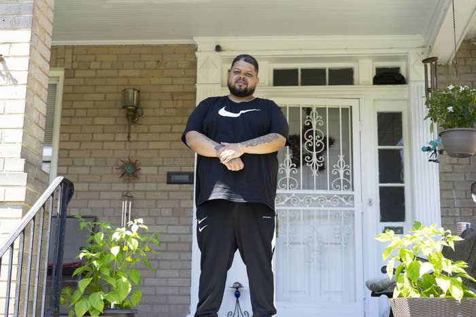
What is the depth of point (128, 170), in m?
5.465
